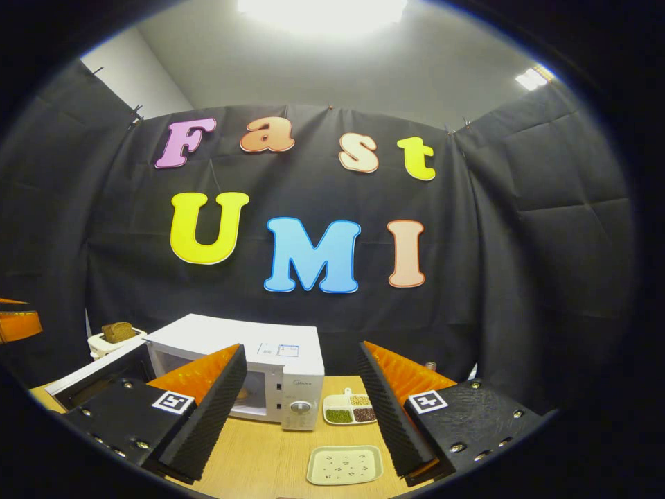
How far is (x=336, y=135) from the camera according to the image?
89.2 centimetres

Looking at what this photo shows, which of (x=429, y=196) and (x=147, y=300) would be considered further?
(x=429, y=196)

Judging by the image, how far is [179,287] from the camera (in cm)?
66.6

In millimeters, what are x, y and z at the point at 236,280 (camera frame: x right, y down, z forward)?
(-338, 125, 728)

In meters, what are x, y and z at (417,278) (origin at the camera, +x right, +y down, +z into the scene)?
(0.353, 0.134, 0.862)

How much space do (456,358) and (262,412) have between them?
2.808 ft

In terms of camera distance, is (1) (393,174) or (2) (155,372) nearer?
(2) (155,372)

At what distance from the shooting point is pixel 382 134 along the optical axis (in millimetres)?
945

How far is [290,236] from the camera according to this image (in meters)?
0.79

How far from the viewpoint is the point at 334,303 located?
2.604 feet

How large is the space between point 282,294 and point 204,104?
92.61 inches

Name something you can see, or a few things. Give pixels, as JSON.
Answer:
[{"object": "empty speckled tray", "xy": [344, 464]}]

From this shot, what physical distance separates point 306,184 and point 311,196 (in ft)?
0.21

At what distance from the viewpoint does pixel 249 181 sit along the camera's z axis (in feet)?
2.53

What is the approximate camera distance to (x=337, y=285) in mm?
803

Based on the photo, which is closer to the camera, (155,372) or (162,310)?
(155,372)

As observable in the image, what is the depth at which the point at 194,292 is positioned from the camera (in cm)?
68.0

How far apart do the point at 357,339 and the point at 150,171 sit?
1.20 m
